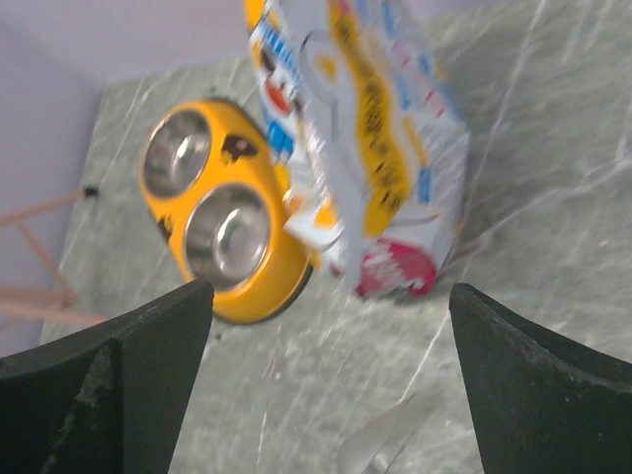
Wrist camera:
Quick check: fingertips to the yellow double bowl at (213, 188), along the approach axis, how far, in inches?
Close to 12.7 inches.
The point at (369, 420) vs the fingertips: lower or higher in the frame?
The point at (369, 420) is lower in the frame.
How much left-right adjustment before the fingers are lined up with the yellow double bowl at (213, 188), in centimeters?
That's 16.7 centimeters to the left.
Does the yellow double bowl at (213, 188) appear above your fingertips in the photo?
Yes.
